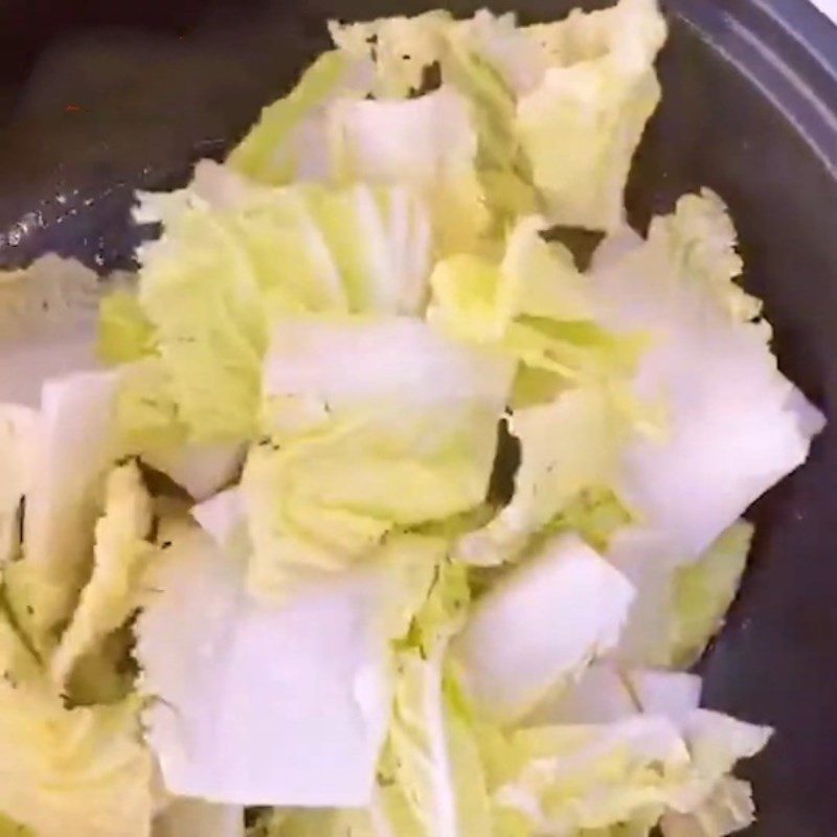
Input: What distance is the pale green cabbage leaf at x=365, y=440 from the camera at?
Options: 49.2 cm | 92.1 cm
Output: 49.2 cm
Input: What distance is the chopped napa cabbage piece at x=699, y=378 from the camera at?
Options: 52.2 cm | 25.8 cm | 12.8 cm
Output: 52.2 cm
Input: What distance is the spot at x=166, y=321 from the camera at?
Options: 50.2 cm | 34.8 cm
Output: 50.2 cm
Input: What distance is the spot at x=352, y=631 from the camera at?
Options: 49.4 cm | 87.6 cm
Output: 49.4 cm
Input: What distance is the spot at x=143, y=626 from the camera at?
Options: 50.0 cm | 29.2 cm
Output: 50.0 cm
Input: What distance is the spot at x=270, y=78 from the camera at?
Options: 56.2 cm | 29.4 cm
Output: 56.2 cm
